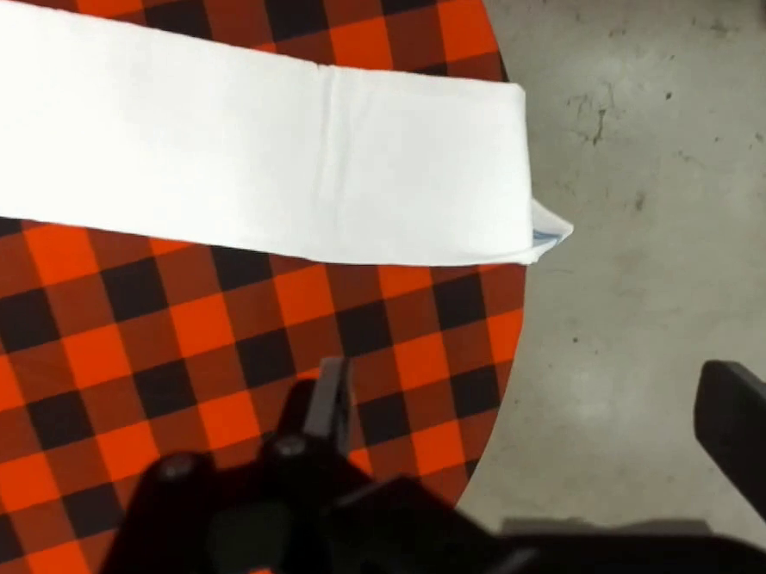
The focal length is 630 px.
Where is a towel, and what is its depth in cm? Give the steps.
Pixel: (211, 146)
Edges: (193, 242), (221, 44)
Size in the image = √((221 - 193)² + (242 - 44)²) = 200 px
Physical size ≈ 13.7 cm
Depth = focal length · physical size / size in the image = 630 · 13.7 / 200 = 43.2 cm
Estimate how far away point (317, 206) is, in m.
0.47
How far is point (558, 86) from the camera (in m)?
1.21
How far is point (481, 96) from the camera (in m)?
0.47
